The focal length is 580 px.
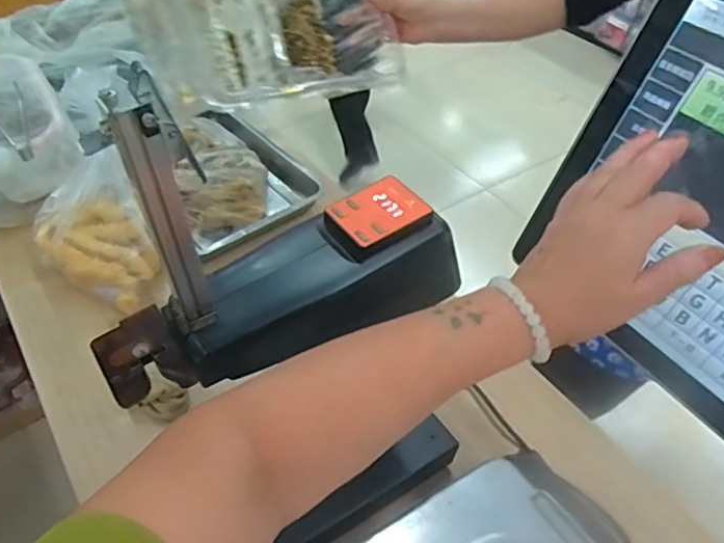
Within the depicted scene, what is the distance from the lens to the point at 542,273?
0.388 m

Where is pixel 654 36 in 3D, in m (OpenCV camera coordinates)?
(0.209, -0.170, 0.457)

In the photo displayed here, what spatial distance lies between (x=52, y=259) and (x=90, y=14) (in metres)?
0.873

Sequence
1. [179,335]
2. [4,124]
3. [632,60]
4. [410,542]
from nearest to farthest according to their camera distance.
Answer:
1. [179,335]
2. [632,60]
3. [410,542]
4. [4,124]

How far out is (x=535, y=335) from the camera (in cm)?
37.5

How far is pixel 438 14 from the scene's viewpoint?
2.930ft

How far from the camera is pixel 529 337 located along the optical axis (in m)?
0.373

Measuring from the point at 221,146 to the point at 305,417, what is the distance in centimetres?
84.8

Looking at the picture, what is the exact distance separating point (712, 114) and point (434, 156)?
6.782 feet

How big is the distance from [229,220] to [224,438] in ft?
2.385

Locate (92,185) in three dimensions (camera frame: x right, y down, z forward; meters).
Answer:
(-0.402, -0.129, 0.824)

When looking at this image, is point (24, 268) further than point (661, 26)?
Yes

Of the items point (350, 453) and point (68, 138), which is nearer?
point (350, 453)

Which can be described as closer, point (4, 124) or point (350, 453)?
point (350, 453)

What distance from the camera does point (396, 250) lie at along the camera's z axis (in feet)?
1.543

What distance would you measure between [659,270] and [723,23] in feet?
0.594

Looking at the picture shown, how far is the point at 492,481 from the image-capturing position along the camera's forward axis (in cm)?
61.3

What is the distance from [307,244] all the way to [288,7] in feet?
1.781

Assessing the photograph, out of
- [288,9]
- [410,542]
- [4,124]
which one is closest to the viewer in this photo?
[410,542]

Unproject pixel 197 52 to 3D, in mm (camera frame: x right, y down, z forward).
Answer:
(-219, -290, 753)

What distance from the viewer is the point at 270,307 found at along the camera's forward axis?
43.6 centimetres

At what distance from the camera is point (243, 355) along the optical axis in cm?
43.5

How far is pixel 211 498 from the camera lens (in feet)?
0.942
